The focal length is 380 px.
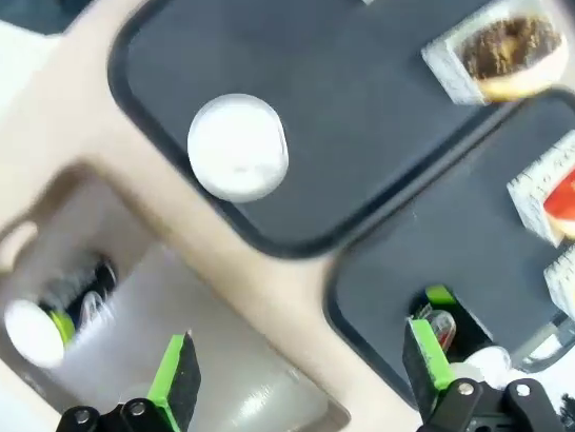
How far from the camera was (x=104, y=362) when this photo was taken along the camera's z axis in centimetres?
36.2

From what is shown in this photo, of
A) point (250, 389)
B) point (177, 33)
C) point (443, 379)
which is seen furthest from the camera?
point (250, 389)

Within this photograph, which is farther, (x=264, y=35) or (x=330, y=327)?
(x=330, y=327)

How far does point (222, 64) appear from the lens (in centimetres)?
28.3

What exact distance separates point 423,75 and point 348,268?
18.0 centimetres

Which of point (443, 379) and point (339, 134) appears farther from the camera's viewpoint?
point (339, 134)

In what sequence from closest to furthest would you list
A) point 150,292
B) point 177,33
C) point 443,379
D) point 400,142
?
point 443,379 < point 177,33 < point 400,142 < point 150,292

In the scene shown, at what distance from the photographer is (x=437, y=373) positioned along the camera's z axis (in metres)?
0.098

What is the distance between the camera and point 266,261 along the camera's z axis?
13.17 inches

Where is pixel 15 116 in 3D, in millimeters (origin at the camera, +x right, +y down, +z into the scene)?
(-256, -95, 287)

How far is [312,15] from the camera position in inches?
10.77

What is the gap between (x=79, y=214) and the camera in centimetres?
31.4

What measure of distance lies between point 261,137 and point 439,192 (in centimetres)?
16.2

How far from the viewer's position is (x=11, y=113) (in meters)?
0.285

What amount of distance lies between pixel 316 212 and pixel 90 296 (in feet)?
0.652

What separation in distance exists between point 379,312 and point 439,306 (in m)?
0.062

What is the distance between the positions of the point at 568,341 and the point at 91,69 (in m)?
0.836

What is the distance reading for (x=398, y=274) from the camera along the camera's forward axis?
34.1 centimetres

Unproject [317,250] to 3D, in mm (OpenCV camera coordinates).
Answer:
(26, 29, 326)

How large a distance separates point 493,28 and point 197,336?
37.0cm

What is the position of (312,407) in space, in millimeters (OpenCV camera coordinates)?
(28, 210, 385)

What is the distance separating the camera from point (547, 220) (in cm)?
27.4

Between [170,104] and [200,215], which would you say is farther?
[200,215]
